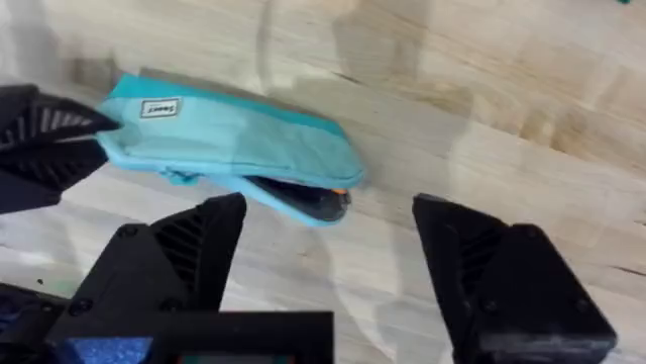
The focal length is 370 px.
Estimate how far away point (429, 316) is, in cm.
46.9
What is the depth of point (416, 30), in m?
0.326
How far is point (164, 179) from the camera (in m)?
0.396
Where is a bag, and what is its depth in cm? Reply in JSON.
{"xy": [232, 137], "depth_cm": 28.6}
